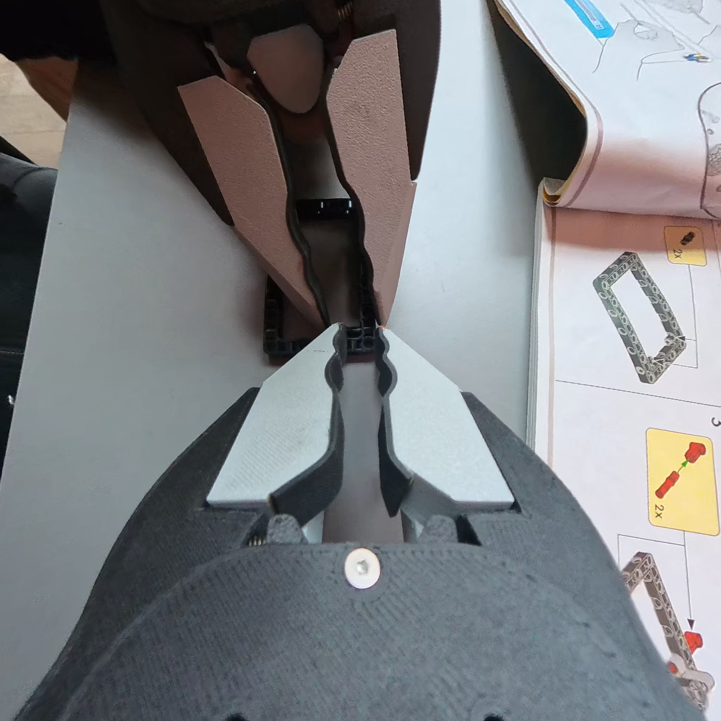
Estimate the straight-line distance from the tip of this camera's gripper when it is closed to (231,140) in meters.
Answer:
0.090

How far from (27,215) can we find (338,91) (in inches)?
14.31

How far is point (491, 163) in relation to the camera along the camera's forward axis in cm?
18.1

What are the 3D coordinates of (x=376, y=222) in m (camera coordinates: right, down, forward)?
(0.006, -0.053, 0.117)

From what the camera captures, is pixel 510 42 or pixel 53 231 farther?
pixel 510 42

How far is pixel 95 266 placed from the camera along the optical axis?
0.546ft

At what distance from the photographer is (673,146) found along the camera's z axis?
133 mm

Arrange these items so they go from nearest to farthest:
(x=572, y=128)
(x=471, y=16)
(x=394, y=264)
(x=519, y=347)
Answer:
(x=394, y=264), (x=519, y=347), (x=572, y=128), (x=471, y=16)

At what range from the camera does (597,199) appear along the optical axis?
0.148 metres

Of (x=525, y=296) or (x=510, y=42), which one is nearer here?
(x=525, y=296)

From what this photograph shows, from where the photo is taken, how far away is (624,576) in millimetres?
128

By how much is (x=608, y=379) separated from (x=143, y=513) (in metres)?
0.188

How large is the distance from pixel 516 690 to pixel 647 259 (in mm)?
207

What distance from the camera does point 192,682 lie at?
39mm

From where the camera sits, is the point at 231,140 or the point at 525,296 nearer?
the point at 231,140

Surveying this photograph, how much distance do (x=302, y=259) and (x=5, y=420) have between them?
0.896ft

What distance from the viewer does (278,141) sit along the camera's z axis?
4.05 inches

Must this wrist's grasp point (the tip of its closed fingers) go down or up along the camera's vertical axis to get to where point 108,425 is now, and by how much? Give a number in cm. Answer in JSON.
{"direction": "down", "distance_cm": 4.6}

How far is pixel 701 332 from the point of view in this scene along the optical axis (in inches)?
5.99

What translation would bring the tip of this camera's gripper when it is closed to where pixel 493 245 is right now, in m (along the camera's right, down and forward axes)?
(0.075, -0.050, 0.016)

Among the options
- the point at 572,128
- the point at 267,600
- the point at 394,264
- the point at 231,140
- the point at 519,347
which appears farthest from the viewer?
the point at 572,128

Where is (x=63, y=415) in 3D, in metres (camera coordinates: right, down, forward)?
(-0.145, 0.027, 0.148)

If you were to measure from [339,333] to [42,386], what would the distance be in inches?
6.07

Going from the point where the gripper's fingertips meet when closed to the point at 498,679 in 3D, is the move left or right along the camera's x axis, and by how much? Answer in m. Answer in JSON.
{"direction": "right", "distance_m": 0.018}

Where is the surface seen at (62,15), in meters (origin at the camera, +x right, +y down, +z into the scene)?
(-0.175, -0.202, 0.177)

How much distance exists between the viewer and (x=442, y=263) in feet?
0.547

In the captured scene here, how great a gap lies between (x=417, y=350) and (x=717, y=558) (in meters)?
0.156
